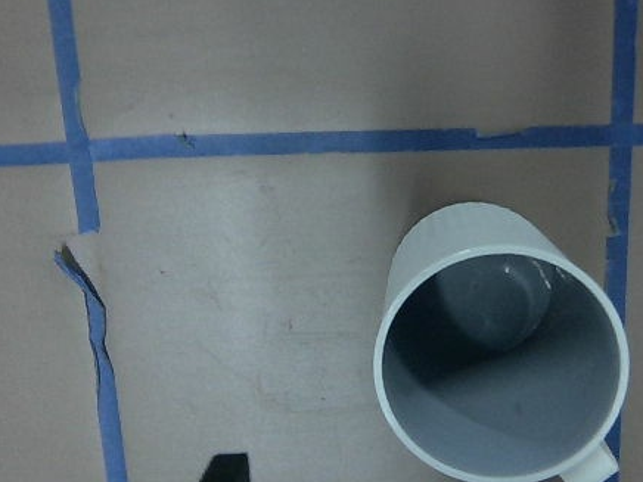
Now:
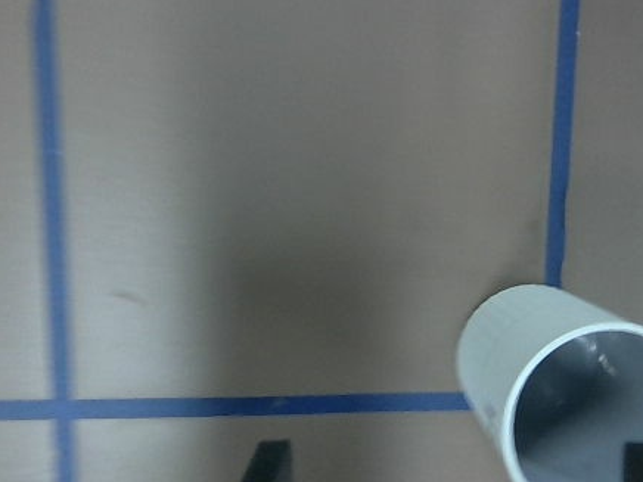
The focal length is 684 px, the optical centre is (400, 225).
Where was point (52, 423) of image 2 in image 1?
[614, 151]
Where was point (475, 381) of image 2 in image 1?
out of view
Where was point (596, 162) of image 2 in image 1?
out of view
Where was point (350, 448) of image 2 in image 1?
out of view
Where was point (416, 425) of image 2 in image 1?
out of view
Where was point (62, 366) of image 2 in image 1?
[629, 86]
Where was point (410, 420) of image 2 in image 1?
out of view
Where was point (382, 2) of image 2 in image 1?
out of view
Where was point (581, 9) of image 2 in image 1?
out of view
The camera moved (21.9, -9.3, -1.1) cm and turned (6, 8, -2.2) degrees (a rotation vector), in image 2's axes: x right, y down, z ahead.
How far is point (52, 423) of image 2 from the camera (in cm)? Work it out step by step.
Match in image 1: (614, 151)
Lens distortion: small
Without the rotation = (614, 151) rotated by (-6, -8, 2.2) degrees = (513, 230)
Parallax in x = 513 - 52 = 461 px
Pixels from centre = 513 - 400 = 113 px
Depth = (focal length · move right - pixels from centre · move ahead) / parallax = (684 · 21.9 - 113 · (-1.1)) / 461 = (14979.6 - (-124.3)) / 461 = 15103.9 / 461 = 32.8 cm
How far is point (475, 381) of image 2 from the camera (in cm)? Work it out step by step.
Match in image 1: out of view, so can't triangulate
Depth by eye ≈ 30.5 cm
